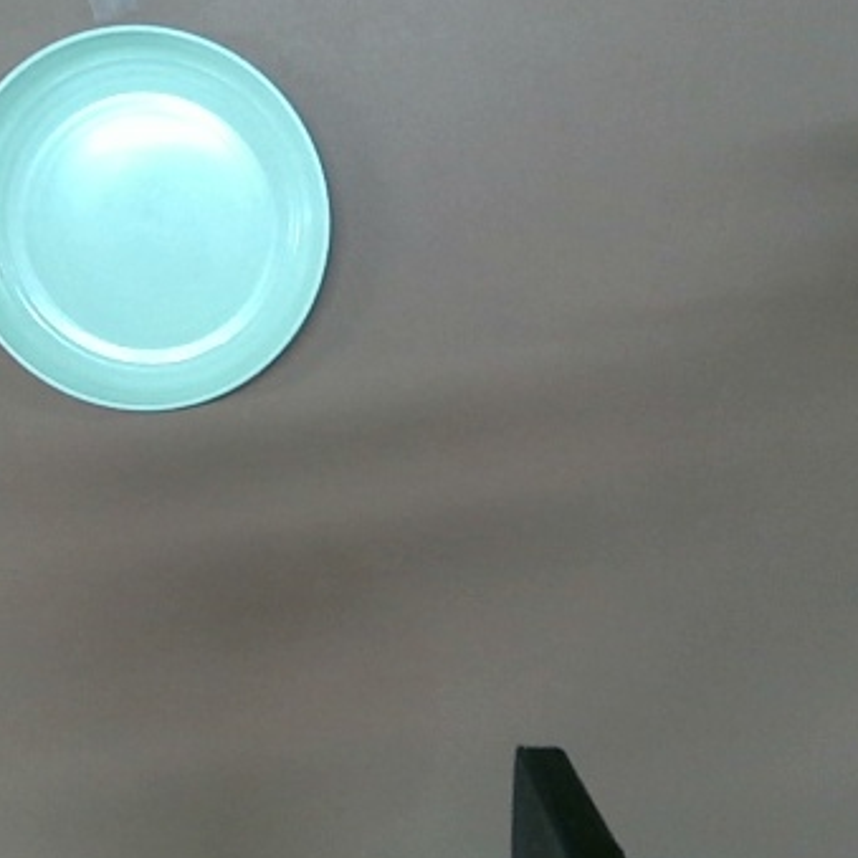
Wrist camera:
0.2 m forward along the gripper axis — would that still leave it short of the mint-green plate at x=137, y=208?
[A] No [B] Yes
B
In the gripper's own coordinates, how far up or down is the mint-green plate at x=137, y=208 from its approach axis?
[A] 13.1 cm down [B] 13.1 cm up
B
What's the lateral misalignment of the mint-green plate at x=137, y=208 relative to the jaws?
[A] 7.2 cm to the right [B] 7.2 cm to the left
B
